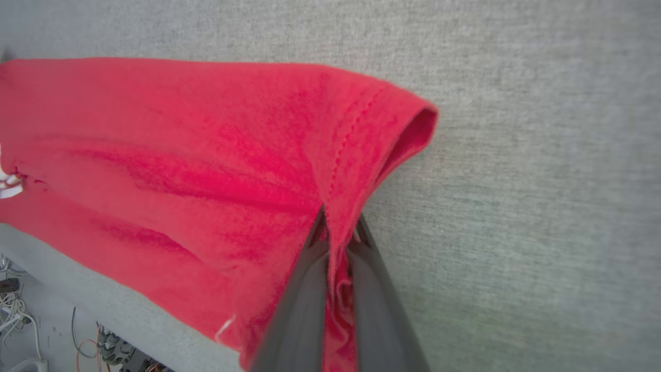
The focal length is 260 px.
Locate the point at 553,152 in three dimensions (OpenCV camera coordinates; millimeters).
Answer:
(77, -11, 84)

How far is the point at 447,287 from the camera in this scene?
0.323 ft

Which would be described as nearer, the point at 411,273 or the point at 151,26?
the point at 411,273

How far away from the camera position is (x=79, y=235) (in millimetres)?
199

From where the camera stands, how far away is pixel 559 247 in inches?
3.34

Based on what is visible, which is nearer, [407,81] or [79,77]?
[407,81]

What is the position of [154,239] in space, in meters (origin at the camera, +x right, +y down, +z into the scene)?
(-0.118, 0.038, 0.170)

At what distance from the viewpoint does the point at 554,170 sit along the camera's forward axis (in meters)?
0.084

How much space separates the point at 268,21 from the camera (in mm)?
120

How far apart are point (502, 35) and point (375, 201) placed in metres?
0.076

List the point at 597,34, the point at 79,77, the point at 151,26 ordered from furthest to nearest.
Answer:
the point at 79,77 → the point at 151,26 → the point at 597,34

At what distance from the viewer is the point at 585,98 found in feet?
0.264

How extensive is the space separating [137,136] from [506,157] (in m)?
0.194

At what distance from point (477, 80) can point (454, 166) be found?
0.032 m

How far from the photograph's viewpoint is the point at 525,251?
0.089 m

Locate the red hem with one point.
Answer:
[361,119]

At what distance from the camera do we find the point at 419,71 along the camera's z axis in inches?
3.86

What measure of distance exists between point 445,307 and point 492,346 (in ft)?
0.072
